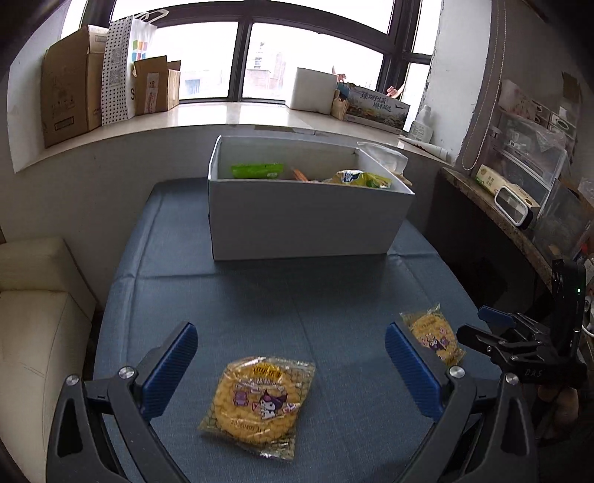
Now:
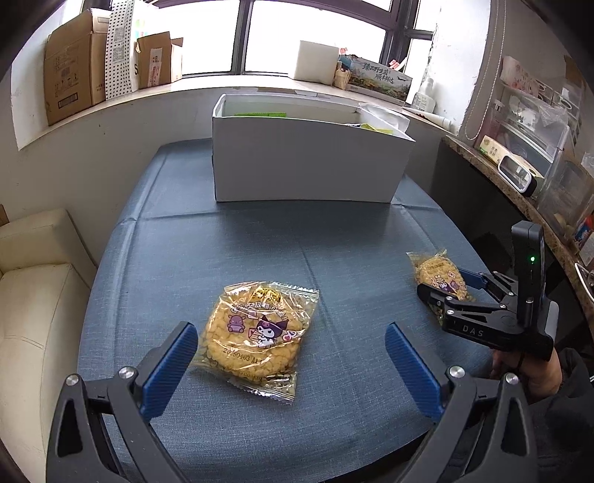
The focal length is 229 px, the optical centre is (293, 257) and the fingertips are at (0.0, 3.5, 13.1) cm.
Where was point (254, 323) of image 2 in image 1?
[256, 398]
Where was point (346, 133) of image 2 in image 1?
[344, 194]
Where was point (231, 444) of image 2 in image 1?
out of view
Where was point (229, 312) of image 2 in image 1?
[234, 388]
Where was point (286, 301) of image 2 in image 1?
[285, 375]
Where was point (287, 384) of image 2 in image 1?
[288, 447]
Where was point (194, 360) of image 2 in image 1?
[204, 426]
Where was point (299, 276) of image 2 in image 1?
[297, 345]
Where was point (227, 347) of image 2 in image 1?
[234, 419]
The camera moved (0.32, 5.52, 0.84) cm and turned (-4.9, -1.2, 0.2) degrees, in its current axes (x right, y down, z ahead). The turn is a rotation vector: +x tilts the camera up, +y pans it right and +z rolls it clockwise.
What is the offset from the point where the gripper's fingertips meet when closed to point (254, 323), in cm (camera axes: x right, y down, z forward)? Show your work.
Same point in image 1: (256, 398)
Lens distortion: too large to triangulate
Depth by eye ≈ 17.2 cm
Right of the camera ≈ -3.1 cm
Down from the camera ≈ 5.2 cm
Offset = (right, down, depth) − fingertips = (-3.1, 5.2, 17.2) − (0.0, 3.5, 13.1) = (-3.1, 1.7, 4.1) cm
Between the fingers? no
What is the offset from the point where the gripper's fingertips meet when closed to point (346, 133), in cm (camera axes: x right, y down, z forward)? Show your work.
Same point in image 1: (344, 194)
Lens distortion: too large to triangulate
Depth by eye ≈ 25.6 cm
Right of the camera ≈ 6.9 cm
Down from the camera ≈ -15.9 cm
Offset = (right, down, depth) − fingertips = (6.9, -15.9, 25.6) − (0.0, 3.5, 13.1) = (6.9, -19.4, 12.5) cm
Between the fingers? no
